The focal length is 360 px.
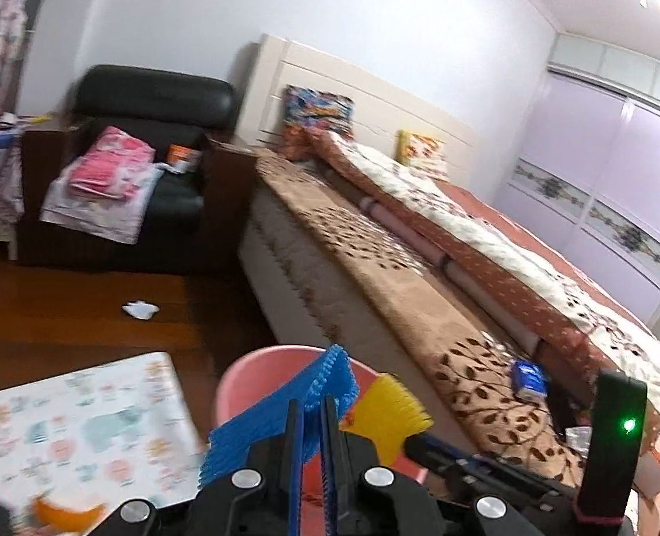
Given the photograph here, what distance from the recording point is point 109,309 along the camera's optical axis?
3.424ft

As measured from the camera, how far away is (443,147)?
216.9 centimetres

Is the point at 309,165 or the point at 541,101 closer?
the point at 309,165

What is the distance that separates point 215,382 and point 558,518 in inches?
38.18

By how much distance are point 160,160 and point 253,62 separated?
710 millimetres

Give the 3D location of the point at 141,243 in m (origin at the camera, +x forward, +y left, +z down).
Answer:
(1.194, 0.685, -0.108)

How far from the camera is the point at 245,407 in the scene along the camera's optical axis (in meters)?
0.353

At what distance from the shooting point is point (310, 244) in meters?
0.965

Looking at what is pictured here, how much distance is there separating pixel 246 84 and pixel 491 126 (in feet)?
6.142

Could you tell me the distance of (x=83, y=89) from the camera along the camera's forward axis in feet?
4.024

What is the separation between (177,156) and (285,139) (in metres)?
0.553

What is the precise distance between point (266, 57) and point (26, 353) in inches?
65.19

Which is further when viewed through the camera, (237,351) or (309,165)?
(309,165)

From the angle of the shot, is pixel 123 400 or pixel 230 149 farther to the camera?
pixel 230 149

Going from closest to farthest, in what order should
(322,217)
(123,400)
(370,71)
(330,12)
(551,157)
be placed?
1. (123,400)
2. (322,217)
3. (330,12)
4. (370,71)
5. (551,157)

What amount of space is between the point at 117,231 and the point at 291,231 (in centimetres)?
62.3

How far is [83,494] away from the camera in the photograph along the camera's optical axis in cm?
19.2

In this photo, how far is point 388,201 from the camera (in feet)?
3.627

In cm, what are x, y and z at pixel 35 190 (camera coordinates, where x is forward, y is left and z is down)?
(92.0, 100.8, -31.9)

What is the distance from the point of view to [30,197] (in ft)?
3.022

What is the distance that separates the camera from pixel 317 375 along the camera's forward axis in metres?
0.146

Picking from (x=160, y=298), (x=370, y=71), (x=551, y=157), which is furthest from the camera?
(x=551, y=157)

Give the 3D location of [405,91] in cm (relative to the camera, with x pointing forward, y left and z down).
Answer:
(199.9, -46.7, -109.9)
